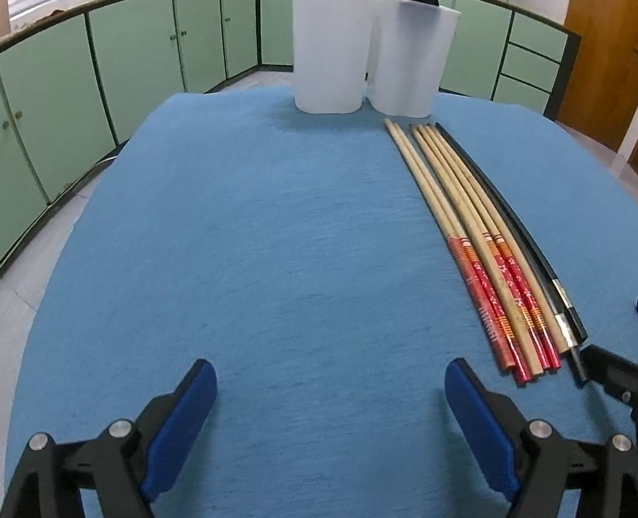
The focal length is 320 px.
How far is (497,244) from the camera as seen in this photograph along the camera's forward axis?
0.172 metres

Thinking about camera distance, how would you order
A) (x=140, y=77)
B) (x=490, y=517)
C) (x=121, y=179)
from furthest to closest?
1. (x=140, y=77)
2. (x=121, y=179)
3. (x=490, y=517)

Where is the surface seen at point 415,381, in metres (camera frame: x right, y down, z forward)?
(0.040, 0.050, 0.122)

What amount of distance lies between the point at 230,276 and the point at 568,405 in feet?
0.595

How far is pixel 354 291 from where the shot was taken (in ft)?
0.503

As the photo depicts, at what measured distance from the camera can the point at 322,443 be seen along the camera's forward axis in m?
0.106

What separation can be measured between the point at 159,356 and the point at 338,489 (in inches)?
3.71

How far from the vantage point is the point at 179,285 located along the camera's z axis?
0.507 ft

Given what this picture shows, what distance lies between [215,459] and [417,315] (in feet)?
0.354

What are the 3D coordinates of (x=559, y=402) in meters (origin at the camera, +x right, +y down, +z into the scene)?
(0.113, 0.066, 0.109)

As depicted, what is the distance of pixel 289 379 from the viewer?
12.3 cm

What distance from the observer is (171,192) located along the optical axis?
8.21 inches

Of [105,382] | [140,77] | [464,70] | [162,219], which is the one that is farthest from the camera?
[464,70]

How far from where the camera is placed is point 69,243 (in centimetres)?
17.7

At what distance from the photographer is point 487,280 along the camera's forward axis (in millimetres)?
153

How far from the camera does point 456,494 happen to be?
3.49 inches

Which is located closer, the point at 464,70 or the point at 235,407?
the point at 235,407

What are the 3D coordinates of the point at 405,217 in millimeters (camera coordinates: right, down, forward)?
(52, -26, 191)

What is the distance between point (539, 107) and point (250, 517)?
7.771 ft

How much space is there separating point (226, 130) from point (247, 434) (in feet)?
0.827

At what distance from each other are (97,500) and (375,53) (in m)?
0.363

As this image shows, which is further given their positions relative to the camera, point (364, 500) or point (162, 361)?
point (162, 361)
